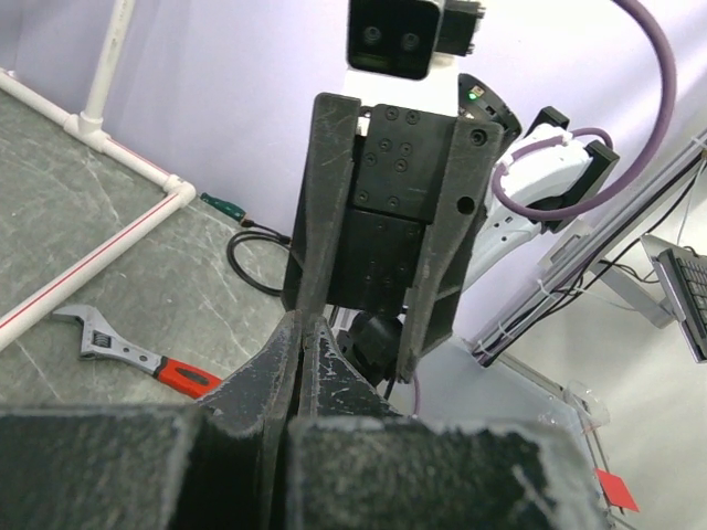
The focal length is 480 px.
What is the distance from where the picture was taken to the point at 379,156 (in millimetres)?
226

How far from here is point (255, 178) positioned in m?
0.847

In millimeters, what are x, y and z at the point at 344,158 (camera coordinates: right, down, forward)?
(-4, -47, 210)

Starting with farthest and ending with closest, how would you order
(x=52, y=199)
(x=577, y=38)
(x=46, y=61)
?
(x=46, y=61), (x=577, y=38), (x=52, y=199)

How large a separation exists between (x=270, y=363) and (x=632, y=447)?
1423 millimetres

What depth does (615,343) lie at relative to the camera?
3.620ft

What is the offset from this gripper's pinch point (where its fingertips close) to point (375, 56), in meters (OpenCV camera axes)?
(0.024, -0.118, 0.081)

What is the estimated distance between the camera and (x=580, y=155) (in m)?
0.474

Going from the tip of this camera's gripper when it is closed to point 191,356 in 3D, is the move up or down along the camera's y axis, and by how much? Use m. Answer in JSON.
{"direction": "down", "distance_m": 0.091}

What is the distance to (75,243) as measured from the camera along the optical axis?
594mm

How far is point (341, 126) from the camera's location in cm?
21.3

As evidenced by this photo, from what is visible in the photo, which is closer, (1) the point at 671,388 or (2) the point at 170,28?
(2) the point at 170,28

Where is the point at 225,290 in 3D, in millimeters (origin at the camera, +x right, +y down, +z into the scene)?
(-185, 38, 682)

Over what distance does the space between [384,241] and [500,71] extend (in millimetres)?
603

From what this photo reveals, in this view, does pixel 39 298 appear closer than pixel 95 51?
Yes

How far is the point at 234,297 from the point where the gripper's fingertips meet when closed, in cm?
55.8

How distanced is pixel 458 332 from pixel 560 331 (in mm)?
295

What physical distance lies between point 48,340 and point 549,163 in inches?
20.86

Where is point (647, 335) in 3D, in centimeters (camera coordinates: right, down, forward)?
(65.0, 15.5, 108.2)

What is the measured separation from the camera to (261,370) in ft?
0.313

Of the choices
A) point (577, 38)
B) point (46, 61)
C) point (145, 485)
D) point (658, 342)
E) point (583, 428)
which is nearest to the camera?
point (145, 485)

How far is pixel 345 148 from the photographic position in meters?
0.211

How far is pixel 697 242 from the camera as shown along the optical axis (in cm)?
94.4

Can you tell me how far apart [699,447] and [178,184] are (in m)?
1.376

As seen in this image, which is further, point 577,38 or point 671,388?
point 671,388

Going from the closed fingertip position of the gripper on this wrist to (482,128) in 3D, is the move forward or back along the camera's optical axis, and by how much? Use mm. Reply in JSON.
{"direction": "forward", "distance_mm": 65}

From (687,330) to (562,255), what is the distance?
25.8cm
